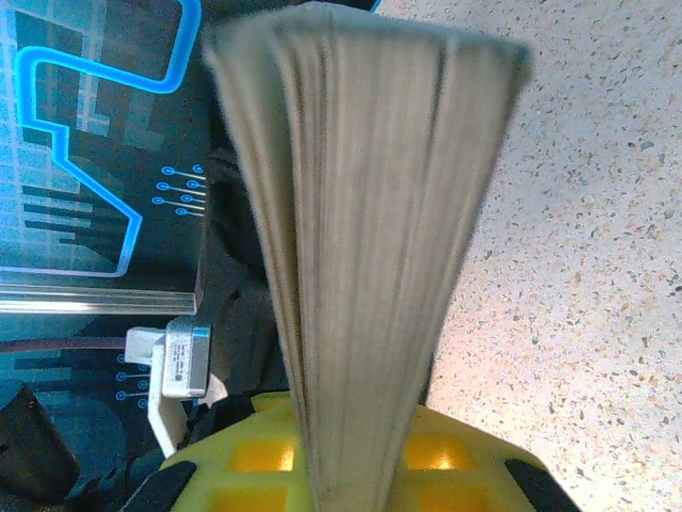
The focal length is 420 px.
> How long would a straight line from the spot at pixel x=611, y=312 to the spot at pixel x=555, y=363 be?
(1) 8.6cm
(2) 4.1cm
(3) 2.8cm
(4) 5.9cm
2
> Any idea how far the spot at pixel x=649, y=122 is from the spot at pixel x=570, y=352?
(1) 5.9cm
(2) 12.0cm
(3) 4.2cm
(4) 8.4cm
2
> What's nearer the camera in this picture, the spot at pixel x=577, y=189 or the spot at pixel x=92, y=79?
(1) the spot at pixel x=92, y=79
(2) the spot at pixel x=577, y=189
2
